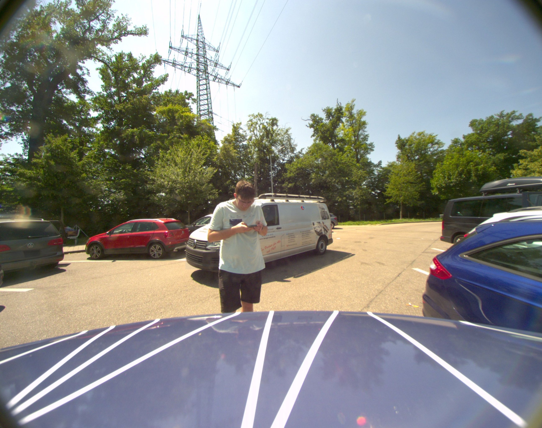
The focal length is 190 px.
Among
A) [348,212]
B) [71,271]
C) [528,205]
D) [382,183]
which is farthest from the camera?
[382,183]

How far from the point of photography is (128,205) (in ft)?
63.2

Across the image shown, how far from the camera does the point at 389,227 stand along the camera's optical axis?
17916 mm

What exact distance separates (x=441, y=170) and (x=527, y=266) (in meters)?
33.9

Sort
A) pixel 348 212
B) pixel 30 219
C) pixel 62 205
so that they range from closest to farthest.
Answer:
pixel 62 205
pixel 30 219
pixel 348 212

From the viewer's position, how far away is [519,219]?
323cm

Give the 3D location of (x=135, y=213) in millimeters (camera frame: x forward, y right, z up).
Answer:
(22825, -16334, 353)

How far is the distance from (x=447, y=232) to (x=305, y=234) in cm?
544

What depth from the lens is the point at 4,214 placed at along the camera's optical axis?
1493 centimetres

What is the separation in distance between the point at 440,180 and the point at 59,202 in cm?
3835

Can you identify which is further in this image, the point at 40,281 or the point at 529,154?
the point at 529,154

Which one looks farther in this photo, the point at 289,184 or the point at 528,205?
the point at 289,184

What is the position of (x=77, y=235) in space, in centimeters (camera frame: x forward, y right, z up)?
(1058, -1082, -105)

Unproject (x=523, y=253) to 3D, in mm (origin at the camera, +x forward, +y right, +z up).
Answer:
(1326, 1752, -259)

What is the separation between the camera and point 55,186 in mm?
11216

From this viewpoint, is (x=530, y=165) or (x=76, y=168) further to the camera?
(x=530, y=165)

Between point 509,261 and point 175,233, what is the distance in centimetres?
798

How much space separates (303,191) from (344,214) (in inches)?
386

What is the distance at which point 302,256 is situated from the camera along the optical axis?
5960 millimetres

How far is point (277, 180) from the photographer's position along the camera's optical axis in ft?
91.1

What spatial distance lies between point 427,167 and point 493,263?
4899 cm

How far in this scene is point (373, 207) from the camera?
34947 millimetres

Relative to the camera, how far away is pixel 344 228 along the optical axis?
18.1 metres
